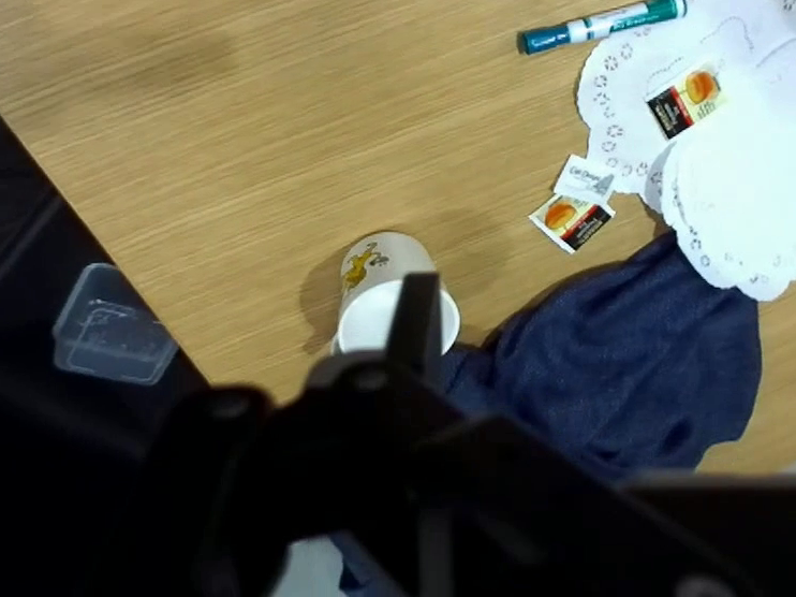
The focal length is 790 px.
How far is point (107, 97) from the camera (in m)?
0.548
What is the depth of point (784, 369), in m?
0.893
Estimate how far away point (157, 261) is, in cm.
61.9
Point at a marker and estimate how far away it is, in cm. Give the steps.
Location: (603, 25)
Opposite edges: (517, 46), (685, 2)
Size in pixels = sqrt((685 - 517)^2 + (46 - 2)^2) = 174 px
True size ≈ 13.4 cm
Depth = focal length * true size / size in pixels = 790 * 13.4 / 174 = 60.8 cm
